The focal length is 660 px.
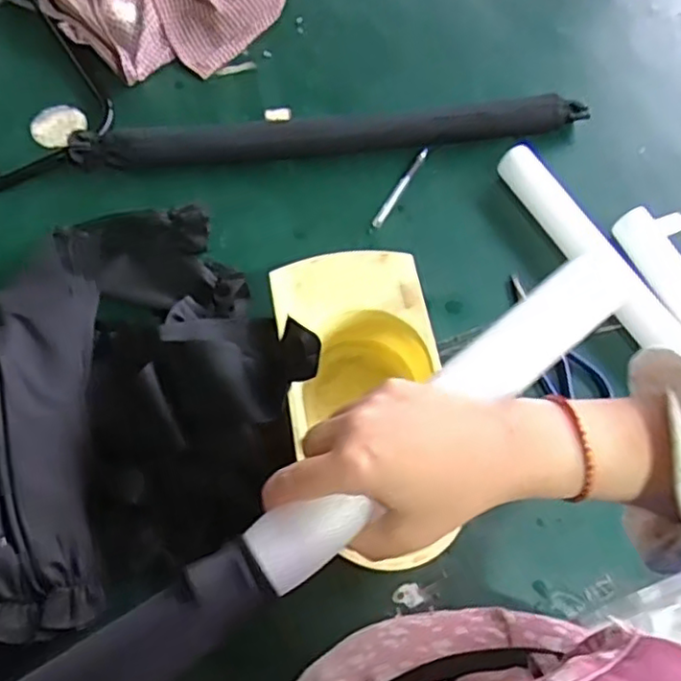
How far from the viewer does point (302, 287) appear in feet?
2.10

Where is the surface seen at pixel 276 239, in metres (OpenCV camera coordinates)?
(-0.076, -0.120, 0.780)

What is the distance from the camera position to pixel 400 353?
668 mm

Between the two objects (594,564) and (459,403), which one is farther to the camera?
(594,564)

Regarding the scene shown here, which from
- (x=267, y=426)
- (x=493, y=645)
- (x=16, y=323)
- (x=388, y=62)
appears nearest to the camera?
(x=493, y=645)

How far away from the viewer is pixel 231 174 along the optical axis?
0.82m

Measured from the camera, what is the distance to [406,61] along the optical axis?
2.890ft

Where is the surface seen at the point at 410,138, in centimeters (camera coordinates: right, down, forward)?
(8.9, -25.7, 83.5)

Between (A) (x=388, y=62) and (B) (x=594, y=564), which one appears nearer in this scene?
(B) (x=594, y=564)

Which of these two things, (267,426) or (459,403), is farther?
(267,426)

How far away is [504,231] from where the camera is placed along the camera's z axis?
0.77 metres

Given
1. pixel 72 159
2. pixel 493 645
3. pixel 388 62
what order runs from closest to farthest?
1. pixel 493 645
2. pixel 72 159
3. pixel 388 62

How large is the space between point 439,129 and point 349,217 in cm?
16.8

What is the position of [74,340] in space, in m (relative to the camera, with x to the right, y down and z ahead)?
(-0.274, 0.000, 0.675)

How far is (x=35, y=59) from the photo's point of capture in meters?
0.89

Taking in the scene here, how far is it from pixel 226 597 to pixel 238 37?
0.78 m

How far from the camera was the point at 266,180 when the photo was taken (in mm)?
821

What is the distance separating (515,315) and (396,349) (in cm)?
22.5

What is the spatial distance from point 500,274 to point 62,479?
50.8 cm

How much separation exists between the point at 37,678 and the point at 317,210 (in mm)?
592

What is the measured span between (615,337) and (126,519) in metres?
0.55

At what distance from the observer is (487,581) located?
0.63 meters

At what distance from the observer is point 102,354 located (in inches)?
26.41
